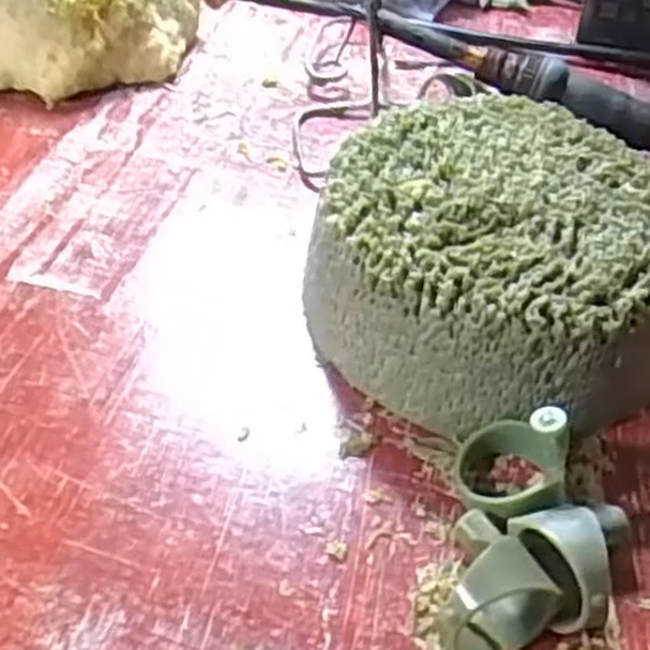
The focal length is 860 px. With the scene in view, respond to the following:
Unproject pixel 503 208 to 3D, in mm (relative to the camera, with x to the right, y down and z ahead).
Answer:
(47, -31, 222)

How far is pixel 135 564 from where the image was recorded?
0.668 ft

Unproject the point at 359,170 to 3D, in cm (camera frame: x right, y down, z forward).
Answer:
(1.0, -4.3, 23.6)

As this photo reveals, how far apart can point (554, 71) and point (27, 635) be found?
9.12 inches

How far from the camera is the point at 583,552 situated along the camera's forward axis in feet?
0.584

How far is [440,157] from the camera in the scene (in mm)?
239

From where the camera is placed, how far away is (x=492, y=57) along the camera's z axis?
298mm

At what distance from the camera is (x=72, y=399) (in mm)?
236

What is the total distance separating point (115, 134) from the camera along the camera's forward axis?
321 mm

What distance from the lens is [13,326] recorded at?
10.03 inches

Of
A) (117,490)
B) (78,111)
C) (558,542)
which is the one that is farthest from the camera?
(78,111)

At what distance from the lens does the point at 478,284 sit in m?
0.206

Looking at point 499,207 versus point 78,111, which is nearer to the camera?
point 499,207

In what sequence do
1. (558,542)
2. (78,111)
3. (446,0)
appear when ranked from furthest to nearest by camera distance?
(446,0) → (78,111) → (558,542)

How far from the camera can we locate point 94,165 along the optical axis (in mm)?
308

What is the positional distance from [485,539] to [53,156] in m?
0.206

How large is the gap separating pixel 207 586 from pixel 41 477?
0.170ft

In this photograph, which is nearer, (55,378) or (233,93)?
(55,378)

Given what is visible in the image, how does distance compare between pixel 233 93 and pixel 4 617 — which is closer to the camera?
pixel 4 617

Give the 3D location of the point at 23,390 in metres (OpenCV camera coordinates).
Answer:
(-0.079, 0.017, 0.238)

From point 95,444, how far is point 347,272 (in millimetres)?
77

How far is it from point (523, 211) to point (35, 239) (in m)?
0.155

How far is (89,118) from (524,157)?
0.173 meters
